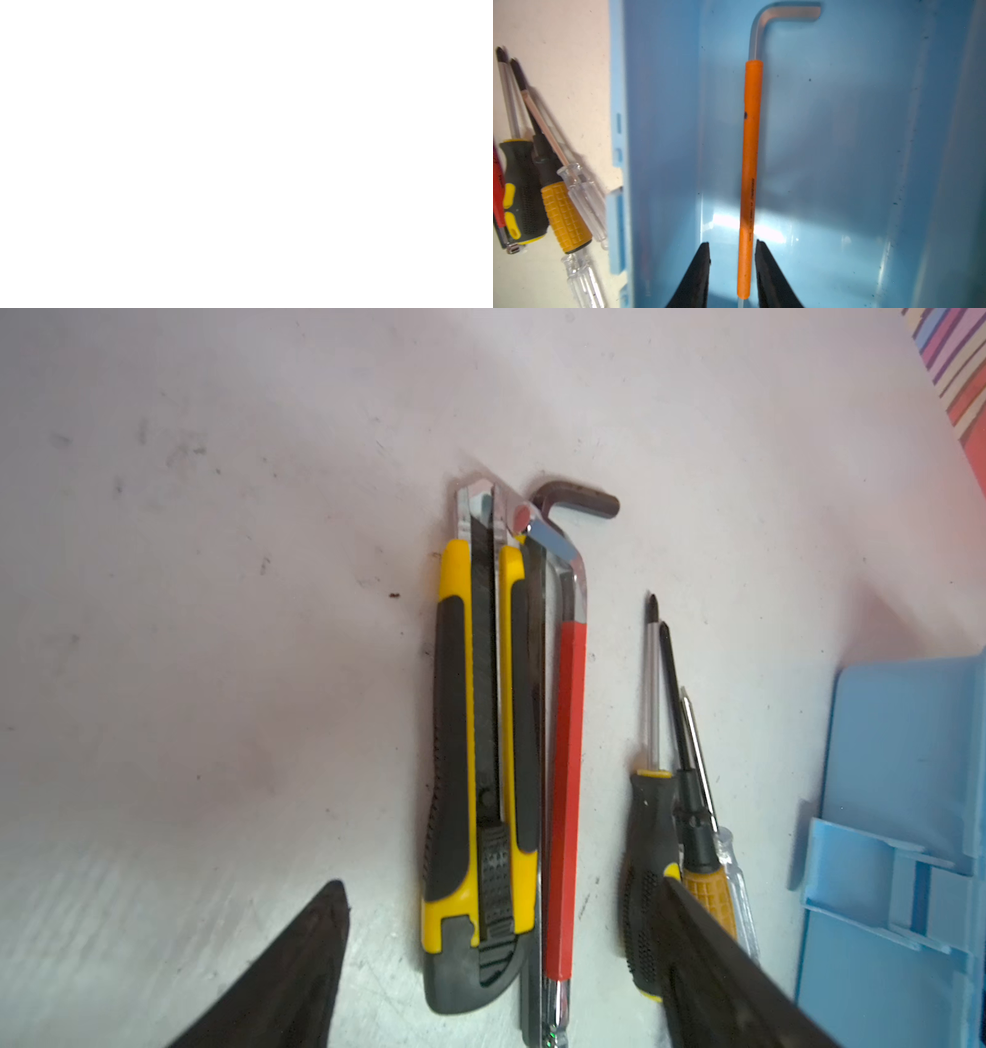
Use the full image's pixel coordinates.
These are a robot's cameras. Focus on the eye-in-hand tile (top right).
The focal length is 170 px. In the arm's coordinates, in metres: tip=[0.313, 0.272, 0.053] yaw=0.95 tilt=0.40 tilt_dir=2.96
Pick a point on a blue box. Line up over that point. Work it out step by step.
Blue box: pixel (866, 133)
Going straight down, the gripper lands at: (736, 217)
Gap right in the image ≈ 0.084 m
Gap up in the image ≈ 0.059 m
Image right, in the arm's axes = (cos(yaw), sin(yaw)) = (cos(0.95), sin(0.95)) = (0.582, 0.813)
Image up, in the arm's axes = (-sin(yaw), cos(yaw)) = (-0.813, 0.582)
Move = gap right · image right + gap up · image up = 0.084 · (0.582, 0.813) + 0.059 · (-0.813, 0.582) = (0.001, 0.103) m
Goal = tip + move = (0.313, 0.272) + (0.001, 0.103) = (0.314, 0.375) m
Length of the move = √(0.001² + 0.103²) = 0.103 m
Lined up to begin with (within 0.02 m)? 0.103 ≥ 0.02, so no
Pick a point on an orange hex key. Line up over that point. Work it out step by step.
Orange hex key: pixel (750, 146)
Going straight down, the gripper lands at: (736, 217)
Gap right in the image ≈ 0.010 m
Gap up in the image ≈ 0.051 m
Image right, in the arm's axes = (cos(yaw), sin(yaw)) = (cos(0.95), sin(0.95)) = (0.582, 0.813)
Image up, in the arm's axes = (-sin(yaw), cos(yaw)) = (-0.813, 0.582)
Move = gap right · image right + gap up · image up = 0.010 · (0.582, 0.813) + 0.051 · (-0.813, 0.582) = (-0.036, 0.038) m
Goal = tip + move = (0.313, 0.272) + (-0.036, 0.038) = (0.277, 0.310) m
Length of the move = √((-0.036)² + 0.038²) = 0.052 m
Lined up to begin with (within 0.02 m)? 0.052 ≥ 0.02, so no
